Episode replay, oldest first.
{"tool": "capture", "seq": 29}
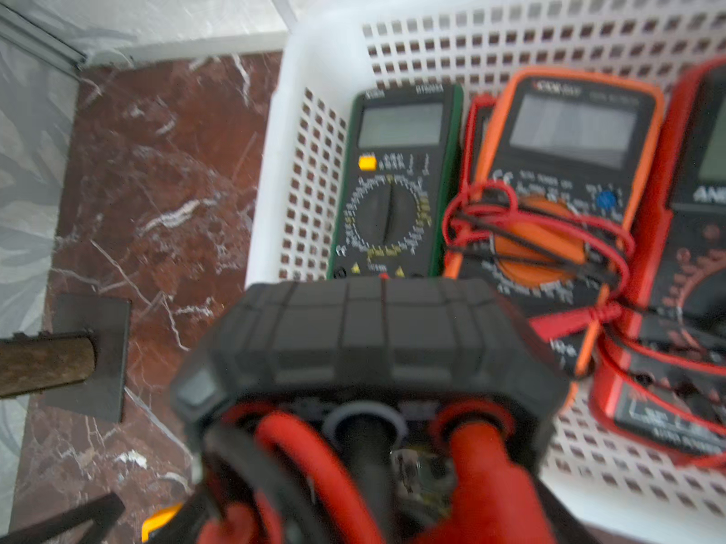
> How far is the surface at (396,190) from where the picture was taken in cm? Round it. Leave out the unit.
22
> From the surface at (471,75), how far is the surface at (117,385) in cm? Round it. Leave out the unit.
50
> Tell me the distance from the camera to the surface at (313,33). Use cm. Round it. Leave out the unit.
21
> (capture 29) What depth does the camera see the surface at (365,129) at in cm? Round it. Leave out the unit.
24
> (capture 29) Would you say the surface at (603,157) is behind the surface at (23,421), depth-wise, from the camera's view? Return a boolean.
false
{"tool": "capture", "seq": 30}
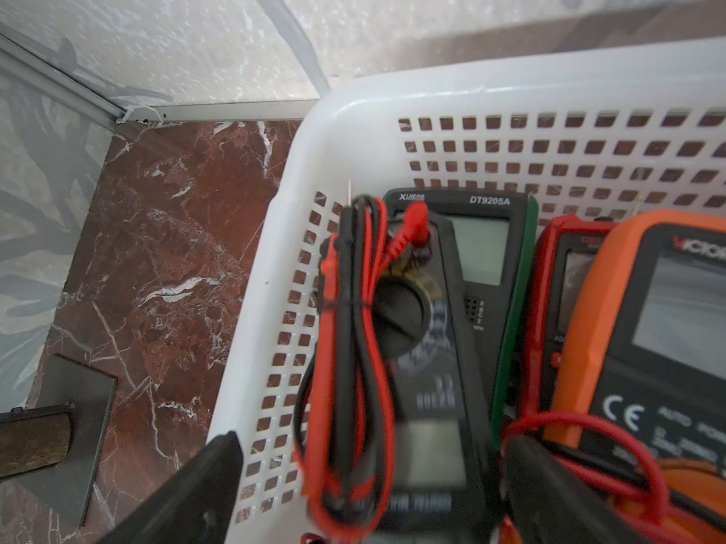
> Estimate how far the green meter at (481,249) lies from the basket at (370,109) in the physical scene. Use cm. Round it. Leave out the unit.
9
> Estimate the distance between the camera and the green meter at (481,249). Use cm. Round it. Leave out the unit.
15
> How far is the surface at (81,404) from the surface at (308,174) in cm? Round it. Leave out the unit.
41
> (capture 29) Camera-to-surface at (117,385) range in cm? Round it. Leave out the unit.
39
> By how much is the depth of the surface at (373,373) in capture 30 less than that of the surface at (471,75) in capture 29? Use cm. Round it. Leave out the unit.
12
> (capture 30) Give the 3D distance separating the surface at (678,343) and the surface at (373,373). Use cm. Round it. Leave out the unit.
10
